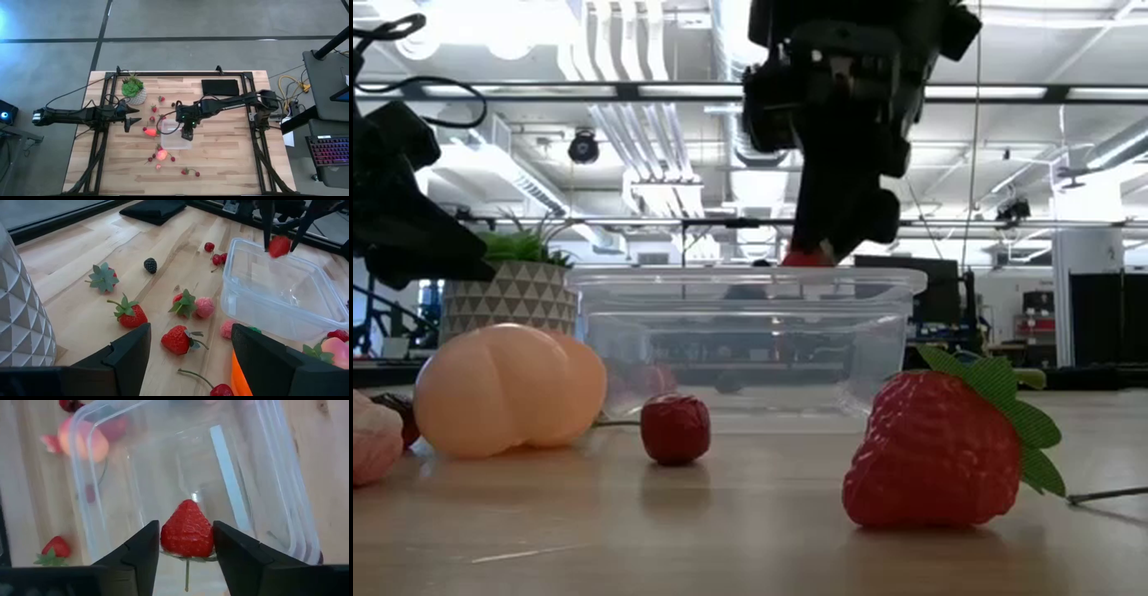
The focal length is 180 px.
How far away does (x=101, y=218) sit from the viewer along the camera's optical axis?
44.1cm

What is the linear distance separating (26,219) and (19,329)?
345mm

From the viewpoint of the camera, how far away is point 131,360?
0.238 feet

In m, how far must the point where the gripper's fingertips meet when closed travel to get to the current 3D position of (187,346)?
0.094

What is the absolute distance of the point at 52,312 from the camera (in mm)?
220

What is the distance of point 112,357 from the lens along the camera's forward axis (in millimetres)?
63

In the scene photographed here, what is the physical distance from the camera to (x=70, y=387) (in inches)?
1.47

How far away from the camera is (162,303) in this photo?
26.6 cm

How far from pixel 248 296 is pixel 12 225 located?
423 millimetres

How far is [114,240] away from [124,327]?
0.233 metres

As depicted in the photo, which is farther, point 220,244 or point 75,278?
point 220,244

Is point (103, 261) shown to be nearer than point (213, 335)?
No

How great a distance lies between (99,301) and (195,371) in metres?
0.158

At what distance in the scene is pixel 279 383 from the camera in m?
0.065

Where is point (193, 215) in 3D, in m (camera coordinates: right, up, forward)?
(0.056, 0.273, 0.574)

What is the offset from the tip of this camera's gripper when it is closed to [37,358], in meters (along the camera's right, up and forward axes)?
(-0.124, -0.029, 0.033)

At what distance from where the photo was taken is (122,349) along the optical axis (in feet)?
0.229

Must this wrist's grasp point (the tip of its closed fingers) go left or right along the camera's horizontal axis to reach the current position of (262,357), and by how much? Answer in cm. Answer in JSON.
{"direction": "right", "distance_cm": 2.6}

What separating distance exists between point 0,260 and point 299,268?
0.403m

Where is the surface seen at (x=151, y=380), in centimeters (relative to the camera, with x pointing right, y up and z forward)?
(-2.5, -8.5, 18.4)

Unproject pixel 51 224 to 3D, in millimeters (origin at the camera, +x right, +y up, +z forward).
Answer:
(-254, 154, 356)

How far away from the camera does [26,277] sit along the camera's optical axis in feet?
0.397

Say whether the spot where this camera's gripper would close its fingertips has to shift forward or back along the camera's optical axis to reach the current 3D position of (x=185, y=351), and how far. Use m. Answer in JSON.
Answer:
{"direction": "forward", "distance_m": 0.089}

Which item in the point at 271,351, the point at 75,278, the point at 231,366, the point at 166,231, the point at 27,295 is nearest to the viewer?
the point at 271,351

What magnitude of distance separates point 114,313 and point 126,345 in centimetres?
15.0

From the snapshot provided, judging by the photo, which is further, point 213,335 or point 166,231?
point 166,231

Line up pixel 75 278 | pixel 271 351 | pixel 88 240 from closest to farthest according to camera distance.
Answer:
pixel 271 351 < pixel 75 278 < pixel 88 240
